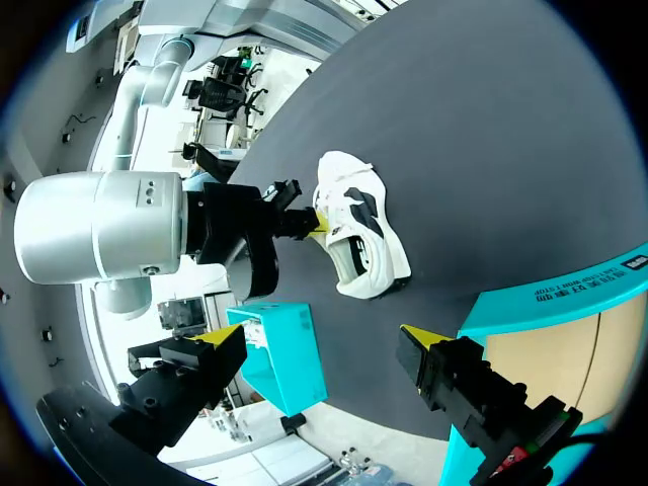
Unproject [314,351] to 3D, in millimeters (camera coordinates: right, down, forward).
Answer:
(-20, 278, 527)

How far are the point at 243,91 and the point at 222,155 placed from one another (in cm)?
98.3

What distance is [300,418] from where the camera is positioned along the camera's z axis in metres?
2.077

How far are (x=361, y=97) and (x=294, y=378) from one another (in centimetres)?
68.2

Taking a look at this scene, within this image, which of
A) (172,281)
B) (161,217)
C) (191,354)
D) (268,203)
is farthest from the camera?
(172,281)

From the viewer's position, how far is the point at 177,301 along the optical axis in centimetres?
217.9

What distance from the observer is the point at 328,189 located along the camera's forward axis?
0.355m

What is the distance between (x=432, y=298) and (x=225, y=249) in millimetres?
302

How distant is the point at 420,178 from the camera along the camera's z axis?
1.007ft

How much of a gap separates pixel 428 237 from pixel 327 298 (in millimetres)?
279

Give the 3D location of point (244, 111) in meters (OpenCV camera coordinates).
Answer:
(-1.255, -2.212, 2.794)

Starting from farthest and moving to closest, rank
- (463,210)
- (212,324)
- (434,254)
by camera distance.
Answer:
(212,324) > (434,254) > (463,210)

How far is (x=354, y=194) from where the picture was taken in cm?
33.9

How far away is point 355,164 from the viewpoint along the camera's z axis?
1.180ft

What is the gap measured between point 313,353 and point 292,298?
0.176 m

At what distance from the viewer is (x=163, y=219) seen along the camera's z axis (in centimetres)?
12.6

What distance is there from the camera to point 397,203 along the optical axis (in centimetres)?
34.5

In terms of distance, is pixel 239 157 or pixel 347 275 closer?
pixel 347 275

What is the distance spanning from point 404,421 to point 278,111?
0.976 m

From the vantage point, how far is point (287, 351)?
1.569 ft

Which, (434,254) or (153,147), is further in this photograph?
(153,147)

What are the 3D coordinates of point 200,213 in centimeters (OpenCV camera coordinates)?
(-10.5, -3.0, 16.3)

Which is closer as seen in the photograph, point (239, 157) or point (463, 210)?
point (463, 210)
